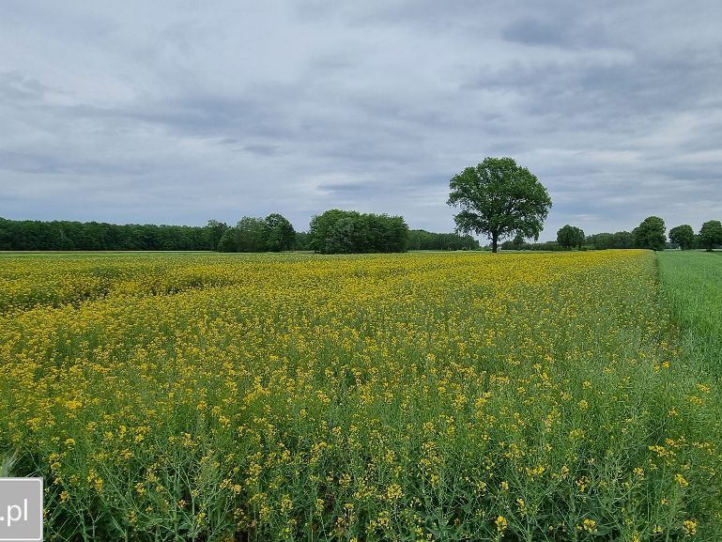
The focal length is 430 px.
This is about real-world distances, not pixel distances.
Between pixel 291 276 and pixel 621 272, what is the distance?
12643mm

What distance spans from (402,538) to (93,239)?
100m

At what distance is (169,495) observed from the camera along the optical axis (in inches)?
111

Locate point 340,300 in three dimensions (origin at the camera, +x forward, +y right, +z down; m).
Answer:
(10.30, -0.34, 0.68)

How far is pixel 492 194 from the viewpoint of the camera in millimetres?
51367

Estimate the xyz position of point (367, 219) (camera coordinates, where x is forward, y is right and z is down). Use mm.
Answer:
(69093, 1850, -8024)

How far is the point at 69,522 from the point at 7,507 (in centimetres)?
34

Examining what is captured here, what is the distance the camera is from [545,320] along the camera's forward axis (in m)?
6.80

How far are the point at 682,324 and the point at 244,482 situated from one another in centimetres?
810

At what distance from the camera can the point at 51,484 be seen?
11.3ft

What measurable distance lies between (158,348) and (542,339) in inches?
224

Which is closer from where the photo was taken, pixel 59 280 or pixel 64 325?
pixel 64 325

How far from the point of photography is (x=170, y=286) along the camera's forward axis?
17523 mm

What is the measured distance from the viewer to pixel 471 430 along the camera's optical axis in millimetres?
3013

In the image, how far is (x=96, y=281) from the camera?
17478 millimetres

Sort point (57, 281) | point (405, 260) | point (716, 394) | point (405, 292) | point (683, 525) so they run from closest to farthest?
1. point (683, 525)
2. point (716, 394)
3. point (405, 292)
4. point (57, 281)
5. point (405, 260)

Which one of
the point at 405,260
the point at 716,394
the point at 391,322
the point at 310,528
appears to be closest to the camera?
the point at 310,528

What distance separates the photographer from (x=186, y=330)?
338 inches

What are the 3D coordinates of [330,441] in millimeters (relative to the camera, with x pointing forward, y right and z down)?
(3414, -182, 1302)

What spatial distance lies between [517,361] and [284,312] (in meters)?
5.65

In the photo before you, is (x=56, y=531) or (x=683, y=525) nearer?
(x=683, y=525)

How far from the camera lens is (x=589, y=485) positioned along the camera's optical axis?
2.38m
